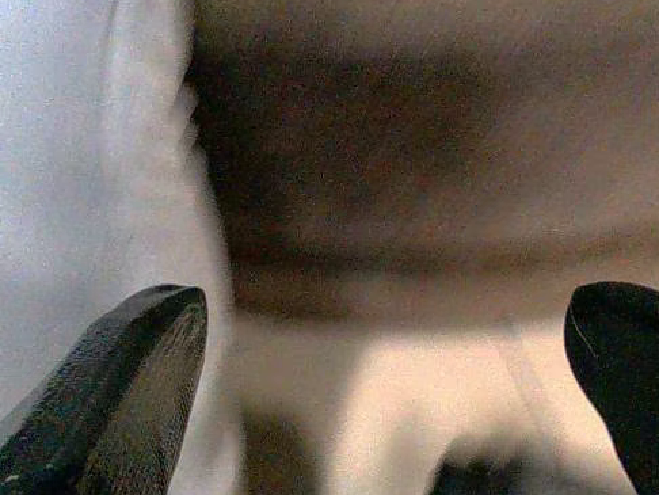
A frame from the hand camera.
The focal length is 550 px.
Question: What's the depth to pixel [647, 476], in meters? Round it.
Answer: Roughly 0.08 m.

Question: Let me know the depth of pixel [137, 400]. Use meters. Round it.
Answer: Looks like 0.07 m.

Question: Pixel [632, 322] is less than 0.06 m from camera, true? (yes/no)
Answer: no

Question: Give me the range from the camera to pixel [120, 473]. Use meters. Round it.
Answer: Its depth is about 0.07 m.

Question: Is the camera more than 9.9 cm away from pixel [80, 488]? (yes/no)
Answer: no

